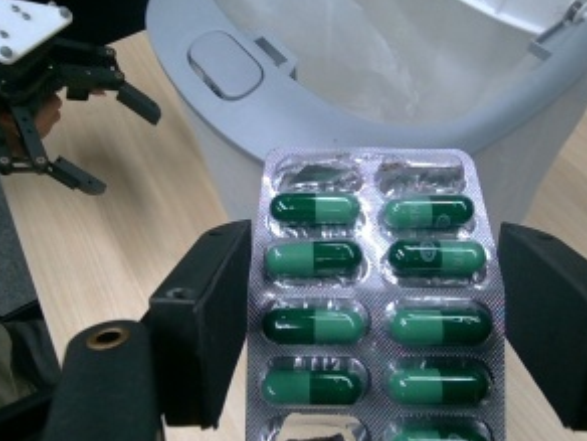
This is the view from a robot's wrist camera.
Is the spot at column 37, row 81 set back farther from the camera than the spot at column 565, row 129?
(a) No
(b) Yes
-> b
distance camera the spot at column 79, row 224
(a) 0.454 m
(b) 0.279 m
-> a
What is the depth value of the spot at column 187, row 61?
(a) 0.189 m
(b) 0.115 m
-> a
Need the closer of the spot at column 13, row 290 and the spot at column 248, row 1 to the camera.
(a) the spot at column 248, row 1
(b) the spot at column 13, row 290
-> a
how far the spot at column 431, row 23 from the spot at column 37, row 81
(a) 0.297 m
(b) 0.440 m
-> a
How far off is the spot at column 431, row 23 from whoever took this picture?
(a) 0.265 m
(b) 0.456 m
-> a
